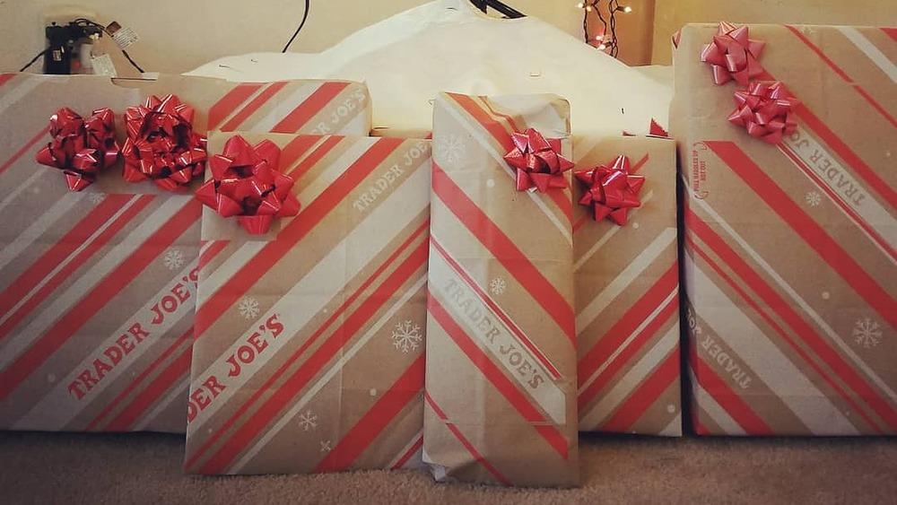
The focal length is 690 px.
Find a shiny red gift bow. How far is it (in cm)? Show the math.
Location: (248, 185)
Edge pixels: (216, 154), (285, 216)
Size in the image = sqrt((285 - 216)^2 + (216 - 154)^2) = 93 px
Physical size ≈ 7.7 cm
Distance = focal length * physical size / size in the image = 690 * 7.7 / 93 = 57.1 cm
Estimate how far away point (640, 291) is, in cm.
63.1
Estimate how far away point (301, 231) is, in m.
0.595
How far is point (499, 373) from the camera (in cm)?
56.1
